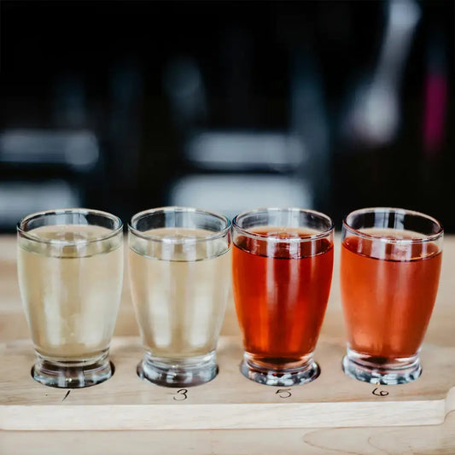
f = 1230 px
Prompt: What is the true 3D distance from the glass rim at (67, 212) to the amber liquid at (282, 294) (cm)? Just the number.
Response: 13.4

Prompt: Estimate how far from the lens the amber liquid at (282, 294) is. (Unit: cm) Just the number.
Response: 68.8

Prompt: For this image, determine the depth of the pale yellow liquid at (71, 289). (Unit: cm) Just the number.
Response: 67.6

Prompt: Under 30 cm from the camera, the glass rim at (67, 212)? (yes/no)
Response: no

